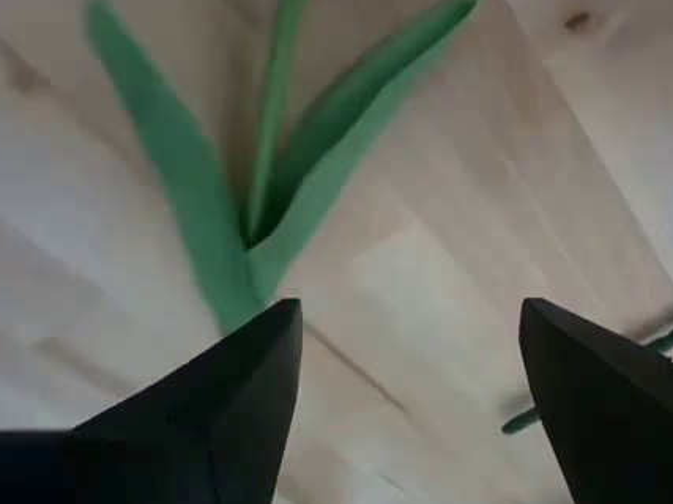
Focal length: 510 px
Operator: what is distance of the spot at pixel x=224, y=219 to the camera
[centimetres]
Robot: approx. 14.1 centimetres
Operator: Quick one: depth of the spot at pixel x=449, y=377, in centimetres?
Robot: approx. 17.6 centimetres
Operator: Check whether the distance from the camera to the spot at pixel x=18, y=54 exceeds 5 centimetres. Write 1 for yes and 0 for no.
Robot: 1
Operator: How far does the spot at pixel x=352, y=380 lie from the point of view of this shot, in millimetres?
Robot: approx. 182 millimetres
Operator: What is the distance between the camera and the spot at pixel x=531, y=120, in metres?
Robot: approx. 0.115 metres
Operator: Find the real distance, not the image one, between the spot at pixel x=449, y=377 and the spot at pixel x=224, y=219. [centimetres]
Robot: approx. 9.4 centimetres
